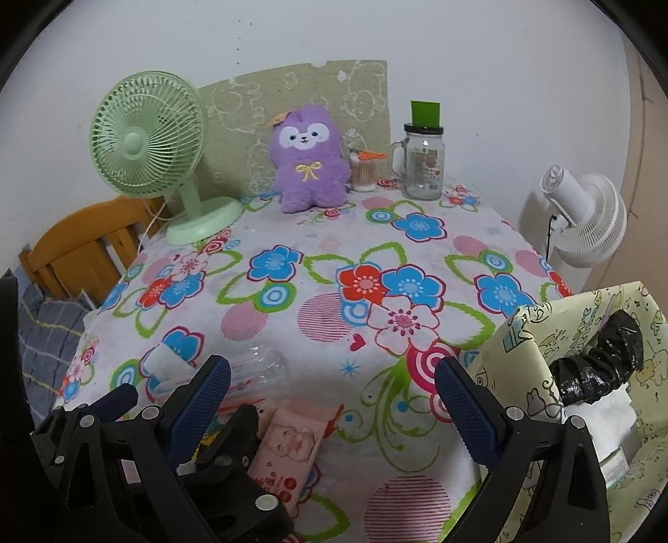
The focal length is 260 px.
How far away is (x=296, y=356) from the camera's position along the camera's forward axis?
0.222 m

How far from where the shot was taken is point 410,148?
0.394 metres

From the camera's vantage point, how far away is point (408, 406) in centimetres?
17.6

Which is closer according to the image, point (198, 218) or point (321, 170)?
point (321, 170)

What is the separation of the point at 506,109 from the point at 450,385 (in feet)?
2.319

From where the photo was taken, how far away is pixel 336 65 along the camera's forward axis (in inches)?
15.03

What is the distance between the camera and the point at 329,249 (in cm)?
34.6

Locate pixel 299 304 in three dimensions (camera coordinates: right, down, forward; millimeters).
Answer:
(-35, 20, 273)

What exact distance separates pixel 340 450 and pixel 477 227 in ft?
1.233

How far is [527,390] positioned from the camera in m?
0.088

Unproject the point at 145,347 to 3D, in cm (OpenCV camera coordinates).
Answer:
(-22.1, 7.2, 24.1)

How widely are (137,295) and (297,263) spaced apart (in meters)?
0.264

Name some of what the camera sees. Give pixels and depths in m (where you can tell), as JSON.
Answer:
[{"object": "pink pack", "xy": [292, 447], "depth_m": 0.151}, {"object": "pale green fabric bin", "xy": [585, 376]}, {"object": "cotton swab holder", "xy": [363, 171], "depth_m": 0.466}, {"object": "white fan", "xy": [585, 217]}]

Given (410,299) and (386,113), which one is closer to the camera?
(410,299)

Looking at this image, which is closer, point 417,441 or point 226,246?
point 417,441

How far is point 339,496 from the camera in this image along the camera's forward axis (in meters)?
0.130

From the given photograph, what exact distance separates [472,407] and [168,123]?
16.92 inches

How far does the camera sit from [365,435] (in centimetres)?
16.3
